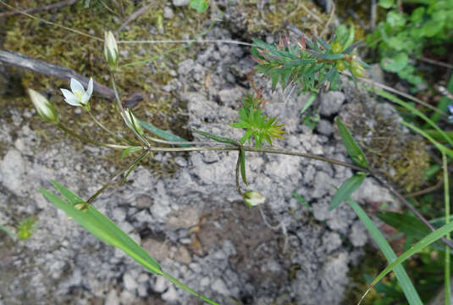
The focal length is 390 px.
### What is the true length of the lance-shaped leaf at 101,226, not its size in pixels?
44 mm.

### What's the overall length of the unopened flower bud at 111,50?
12 mm.

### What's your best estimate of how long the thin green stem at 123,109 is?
27 mm.

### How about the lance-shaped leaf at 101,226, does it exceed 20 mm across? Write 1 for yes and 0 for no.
0

